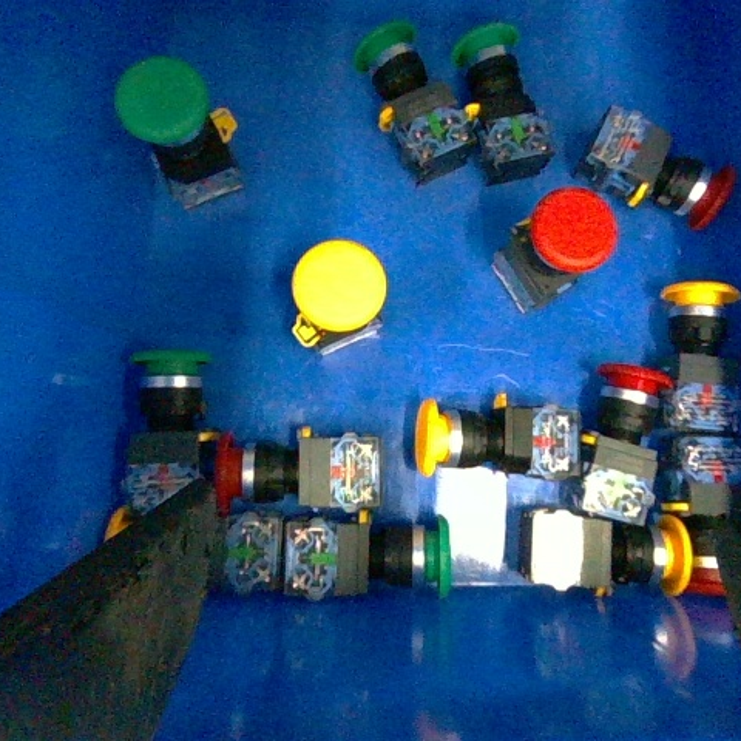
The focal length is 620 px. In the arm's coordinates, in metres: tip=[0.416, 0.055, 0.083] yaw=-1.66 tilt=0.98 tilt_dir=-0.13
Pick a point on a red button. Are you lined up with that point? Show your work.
Red button: pixel (575, 230)
Going straight down, the gripper lands at: (399, 608)
Error right in the picture: about 0.067 m
Error up in the picture: about 0.147 m
Picture right, in the arm's axes = (cos(yaw), sin(yaw)) = (cos(-1.66), sin(-1.66)) = (-0.089, -0.996)
Picture up, in the arm's axes = (-sin(yaw), cos(yaw)) = (0.996, -0.089)
Move = error right * picture right + error up * picture up = 0.067 * (-0.089, -0.996) + 0.147 * (0.996, -0.089) = (0.140, -0.080) m
Target = tip + move = (0.416, 0.055) + (0.140, -0.080) = (0.556, -0.025) m
Length of the move = sqrt(0.140^2 + (-0.080)^2) = 0.161 m
Lined up (within 0.02 m)? 0.161 >= 0.02, so no
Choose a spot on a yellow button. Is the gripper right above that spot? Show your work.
Yellow button: pixel (338, 281)
Going straight down, the gripper lands at: (399, 608)
Error right in the picture: about -0.031 m
Error up in the picture: about 0.119 m
Picture right, in the arm's axes = (cos(yaw), sin(yaw)) = (cos(-1.66), sin(-1.66)) = (-0.089, -0.996)
Picture up, in the arm's axes = (-sin(yaw), cos(yaw)) = (0.996, -0.089)
Move = error right * picture right + error up * picture up = -0.031 * (-0.089, -0.996) + 0.119 * (0.996, -0.089) = (0.121, 0.020) m
Target = tip + move = (0.416, 0.055) + (0.121, 0.020) = (0.537, 0.075) m
Length of the move = sqrt(0.121^2 + 0.020^2) = 0.123 m
Lined up (within 0.02 m)? 0.123 >= 0.02, so no
